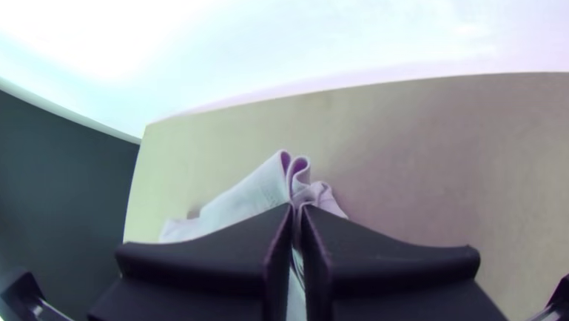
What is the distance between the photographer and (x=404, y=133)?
0.568ft

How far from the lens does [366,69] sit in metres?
0.214

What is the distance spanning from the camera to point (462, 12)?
12.4cm

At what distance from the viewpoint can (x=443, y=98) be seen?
0.156 m

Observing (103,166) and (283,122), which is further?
(103,166)

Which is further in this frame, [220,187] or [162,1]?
[220,187]

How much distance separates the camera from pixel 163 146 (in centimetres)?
48.7

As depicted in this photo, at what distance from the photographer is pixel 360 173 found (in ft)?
0.625

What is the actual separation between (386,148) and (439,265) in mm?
155

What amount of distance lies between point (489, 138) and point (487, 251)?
7.4 centimetres

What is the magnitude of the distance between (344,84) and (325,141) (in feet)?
0.206

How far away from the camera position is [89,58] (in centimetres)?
30.8

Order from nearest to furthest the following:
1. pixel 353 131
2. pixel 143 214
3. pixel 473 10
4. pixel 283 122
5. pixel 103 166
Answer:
pixel 473 10
pixel 353 131
pixel 283 122
pixel 143 214
pixel 103 166

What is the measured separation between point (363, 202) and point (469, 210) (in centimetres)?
7.9

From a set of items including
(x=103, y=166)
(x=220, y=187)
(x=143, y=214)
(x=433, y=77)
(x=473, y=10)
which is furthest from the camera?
(x=103, y=166)

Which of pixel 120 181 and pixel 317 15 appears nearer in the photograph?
pixel 317 15

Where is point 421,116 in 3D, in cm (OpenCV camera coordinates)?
(10.0, -3.2, 16.6)

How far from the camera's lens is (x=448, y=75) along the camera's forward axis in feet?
0.523

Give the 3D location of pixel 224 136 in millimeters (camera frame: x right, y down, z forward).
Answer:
(-80, -31, 333)

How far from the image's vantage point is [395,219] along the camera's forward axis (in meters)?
0.163

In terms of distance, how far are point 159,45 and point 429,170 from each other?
310 millimetres

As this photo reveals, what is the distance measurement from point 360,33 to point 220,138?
0.747 ft

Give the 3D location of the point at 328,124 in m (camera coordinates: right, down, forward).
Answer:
(0.039, -0.032, 0.222)
